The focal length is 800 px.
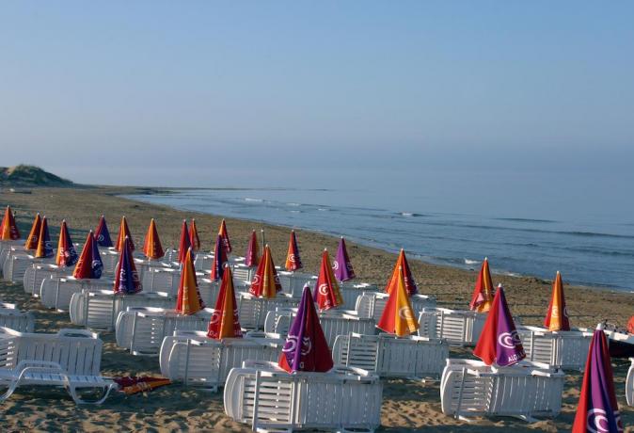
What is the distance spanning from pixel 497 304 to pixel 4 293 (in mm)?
9097

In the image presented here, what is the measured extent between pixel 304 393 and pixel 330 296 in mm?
4092

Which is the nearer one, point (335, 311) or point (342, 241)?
point (335, 311)

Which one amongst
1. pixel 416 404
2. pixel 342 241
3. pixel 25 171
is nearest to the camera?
pixel 416 404

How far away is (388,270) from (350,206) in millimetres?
52416

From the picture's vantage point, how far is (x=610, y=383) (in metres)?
5.74

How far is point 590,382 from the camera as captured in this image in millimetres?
5719

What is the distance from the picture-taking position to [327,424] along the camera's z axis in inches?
285

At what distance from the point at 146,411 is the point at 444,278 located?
55.0ft

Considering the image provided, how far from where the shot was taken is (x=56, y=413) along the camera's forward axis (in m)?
7.18

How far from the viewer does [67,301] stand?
12.6 metres

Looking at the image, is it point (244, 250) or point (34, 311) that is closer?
point (34, 311)

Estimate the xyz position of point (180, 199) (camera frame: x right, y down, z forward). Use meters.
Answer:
(-12.85, -1.63, 75.38)

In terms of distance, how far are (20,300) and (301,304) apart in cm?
771

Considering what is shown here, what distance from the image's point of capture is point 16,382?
24.0 feet

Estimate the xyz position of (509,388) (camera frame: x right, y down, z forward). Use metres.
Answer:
(1.96, 1.75, 8.17)

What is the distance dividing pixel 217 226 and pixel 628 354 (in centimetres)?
2767

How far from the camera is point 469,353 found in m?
11.7

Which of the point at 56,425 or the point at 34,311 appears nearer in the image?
the point at 56,425

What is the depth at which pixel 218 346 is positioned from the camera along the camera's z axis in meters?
8.57

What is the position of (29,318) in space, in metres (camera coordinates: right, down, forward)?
(-3.41, 1.21, 9.52)

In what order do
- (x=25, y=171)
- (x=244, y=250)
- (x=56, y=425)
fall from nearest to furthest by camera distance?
(x=56, y=425)
(x=244, y=250)
(x=25, y=171)

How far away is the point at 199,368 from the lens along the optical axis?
8594mm
